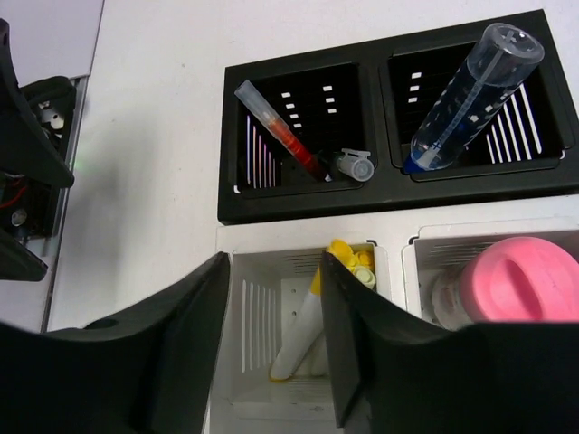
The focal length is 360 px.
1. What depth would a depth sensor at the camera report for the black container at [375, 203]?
Approx. 0.181 metres.
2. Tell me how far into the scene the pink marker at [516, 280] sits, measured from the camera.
Approx. 0.136 metres.
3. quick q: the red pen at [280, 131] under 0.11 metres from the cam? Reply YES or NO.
NO.
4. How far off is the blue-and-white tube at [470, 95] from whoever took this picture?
Approx. 0.194 metres.
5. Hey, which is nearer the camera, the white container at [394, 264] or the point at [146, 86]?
The white container at [394, 264].
